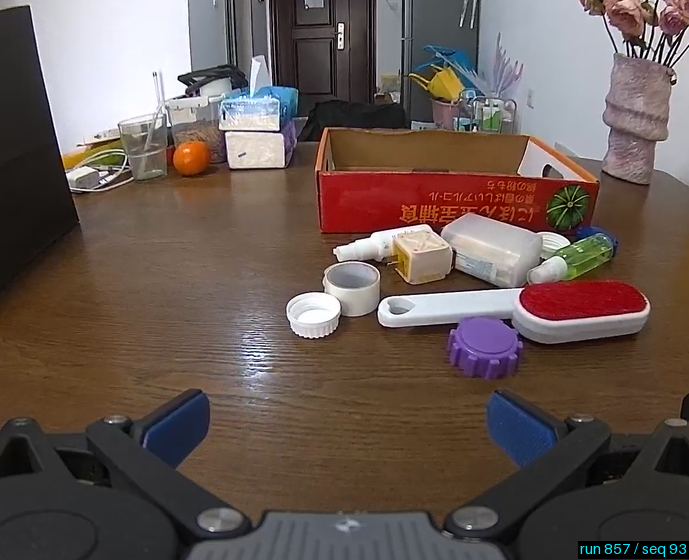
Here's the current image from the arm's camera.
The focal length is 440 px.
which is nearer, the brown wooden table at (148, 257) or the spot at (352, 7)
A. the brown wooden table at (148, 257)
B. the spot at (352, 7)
A.
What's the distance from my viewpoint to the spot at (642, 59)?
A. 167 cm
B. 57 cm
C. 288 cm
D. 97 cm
B.
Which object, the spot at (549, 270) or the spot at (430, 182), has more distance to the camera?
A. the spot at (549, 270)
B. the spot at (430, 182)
B.
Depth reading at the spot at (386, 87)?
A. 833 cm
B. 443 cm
B.
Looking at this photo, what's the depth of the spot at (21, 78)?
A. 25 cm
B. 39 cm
B.
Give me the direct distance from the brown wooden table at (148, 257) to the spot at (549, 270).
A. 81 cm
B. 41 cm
B.
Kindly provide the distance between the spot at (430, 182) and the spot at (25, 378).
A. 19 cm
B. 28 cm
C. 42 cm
C.
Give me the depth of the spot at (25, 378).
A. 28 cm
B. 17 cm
A.
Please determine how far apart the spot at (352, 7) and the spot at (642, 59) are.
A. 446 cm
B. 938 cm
A.
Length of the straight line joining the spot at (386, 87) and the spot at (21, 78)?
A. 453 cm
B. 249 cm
A.
